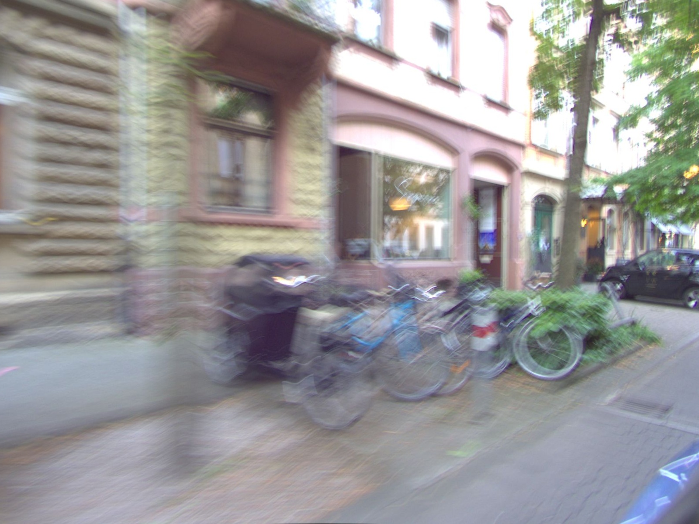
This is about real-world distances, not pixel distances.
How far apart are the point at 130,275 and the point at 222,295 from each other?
1873mm

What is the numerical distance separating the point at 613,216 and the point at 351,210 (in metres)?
13.1

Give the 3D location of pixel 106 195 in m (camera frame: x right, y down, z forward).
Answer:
(-3.20, -0.84, 5.53)

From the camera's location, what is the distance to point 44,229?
17.1 ft

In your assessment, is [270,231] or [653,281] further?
[653,281]

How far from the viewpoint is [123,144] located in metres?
5.80

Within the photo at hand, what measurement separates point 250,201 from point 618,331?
622 centimetres

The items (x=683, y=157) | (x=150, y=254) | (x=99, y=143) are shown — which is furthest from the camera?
(x=683, y=157)

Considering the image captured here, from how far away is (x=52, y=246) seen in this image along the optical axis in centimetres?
520

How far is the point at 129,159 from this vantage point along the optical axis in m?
5.84

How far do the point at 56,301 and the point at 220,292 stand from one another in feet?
7.61

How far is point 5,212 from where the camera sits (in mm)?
5105

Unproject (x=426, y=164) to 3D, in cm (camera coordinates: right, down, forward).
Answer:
(195, -240, 1120)

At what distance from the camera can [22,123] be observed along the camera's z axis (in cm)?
500

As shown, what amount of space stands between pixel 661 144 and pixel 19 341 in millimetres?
20348

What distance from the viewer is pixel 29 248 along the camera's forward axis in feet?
16.6

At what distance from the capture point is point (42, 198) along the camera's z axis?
5.13 meters

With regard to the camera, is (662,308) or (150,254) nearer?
(150,254)

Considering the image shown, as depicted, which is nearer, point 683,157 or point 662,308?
point 662,308

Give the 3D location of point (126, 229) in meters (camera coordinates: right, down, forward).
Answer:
(-3.08, -0.44, 5.82)

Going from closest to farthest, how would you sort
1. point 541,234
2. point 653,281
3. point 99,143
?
1. point 99,143
2. point 653,281
3. point 541,234

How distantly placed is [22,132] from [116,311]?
2400 mm

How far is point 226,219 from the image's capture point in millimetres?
6747
